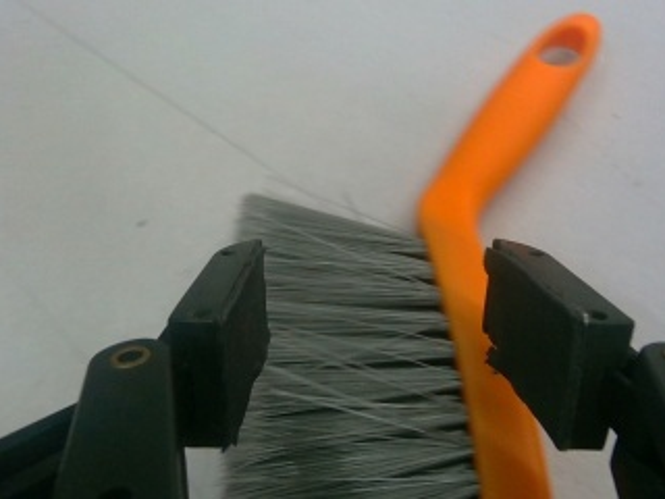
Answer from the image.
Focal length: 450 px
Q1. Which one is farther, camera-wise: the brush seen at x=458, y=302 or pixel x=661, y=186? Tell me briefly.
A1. Farther: pixel x=661, y=186

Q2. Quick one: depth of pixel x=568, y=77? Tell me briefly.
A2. 0.171 metres or so.

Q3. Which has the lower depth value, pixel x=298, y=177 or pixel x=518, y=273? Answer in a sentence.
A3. Pixel x=518, y=273 is in front.

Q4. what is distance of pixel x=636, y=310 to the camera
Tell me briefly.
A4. Somewhere near 0.135 metres.

